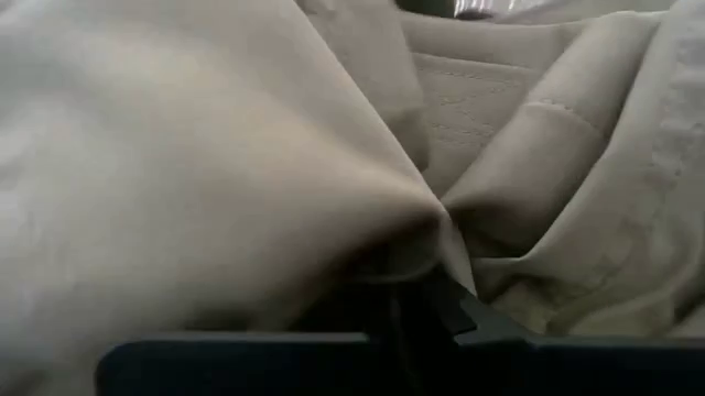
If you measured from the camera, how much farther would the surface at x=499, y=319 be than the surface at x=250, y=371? 1.1 inches
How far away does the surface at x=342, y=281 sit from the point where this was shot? 3.3 inches
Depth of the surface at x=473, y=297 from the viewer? 2.8 inches
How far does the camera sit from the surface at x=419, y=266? 3.2 inches
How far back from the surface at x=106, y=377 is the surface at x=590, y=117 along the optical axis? 3.1 inches
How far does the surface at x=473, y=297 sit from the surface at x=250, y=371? 1.9 inches
